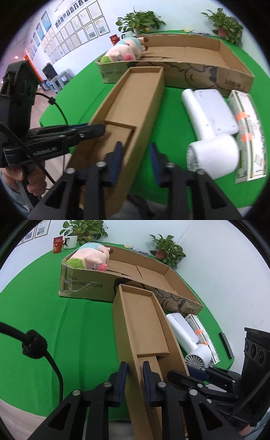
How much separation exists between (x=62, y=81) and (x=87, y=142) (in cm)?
298.5

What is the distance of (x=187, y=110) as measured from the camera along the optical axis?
16.7 centimetres

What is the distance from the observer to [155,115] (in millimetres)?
177

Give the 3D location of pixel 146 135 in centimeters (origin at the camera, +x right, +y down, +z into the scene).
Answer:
(1.4, 2.5, 14.6)

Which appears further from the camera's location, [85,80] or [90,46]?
[90,46]

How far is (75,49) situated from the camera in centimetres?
153.1

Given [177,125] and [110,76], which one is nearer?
[177,125]

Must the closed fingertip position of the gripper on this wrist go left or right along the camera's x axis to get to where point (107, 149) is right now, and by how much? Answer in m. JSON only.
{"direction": "left", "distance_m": 0.043}

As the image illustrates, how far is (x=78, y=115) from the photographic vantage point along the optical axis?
10.28 inches

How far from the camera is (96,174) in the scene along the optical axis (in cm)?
6.2

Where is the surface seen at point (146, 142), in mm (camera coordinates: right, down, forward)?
(16, 39, 154)

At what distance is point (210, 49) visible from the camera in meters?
0.31

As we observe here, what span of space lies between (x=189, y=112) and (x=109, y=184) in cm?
15.7

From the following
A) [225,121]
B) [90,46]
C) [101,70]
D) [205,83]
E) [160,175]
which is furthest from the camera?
[90,46]

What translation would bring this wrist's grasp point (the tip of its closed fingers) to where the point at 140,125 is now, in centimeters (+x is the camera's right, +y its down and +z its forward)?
(0.5, -2.6, 0.0)

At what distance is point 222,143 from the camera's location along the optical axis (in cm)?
8.8

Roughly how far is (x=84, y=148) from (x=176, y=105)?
183 millimetres

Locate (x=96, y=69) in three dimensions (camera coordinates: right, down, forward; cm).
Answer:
(-19.5, -23.7, 44.8)

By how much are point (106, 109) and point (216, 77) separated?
0.23m

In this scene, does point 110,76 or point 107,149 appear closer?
point 107,149

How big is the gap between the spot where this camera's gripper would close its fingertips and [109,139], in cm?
4.7

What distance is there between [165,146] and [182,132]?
0.129 feet

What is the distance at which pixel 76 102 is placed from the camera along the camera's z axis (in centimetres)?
30.6

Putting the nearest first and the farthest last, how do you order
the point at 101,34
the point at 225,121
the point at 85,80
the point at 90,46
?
the point at 225,121, the point at 85,80, the point at 101,34, the point at 90,46

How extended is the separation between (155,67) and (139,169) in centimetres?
19.5

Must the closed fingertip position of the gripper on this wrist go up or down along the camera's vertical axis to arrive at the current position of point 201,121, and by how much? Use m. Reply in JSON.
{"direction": "up", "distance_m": 0.030}

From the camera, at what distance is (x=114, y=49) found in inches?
9.88
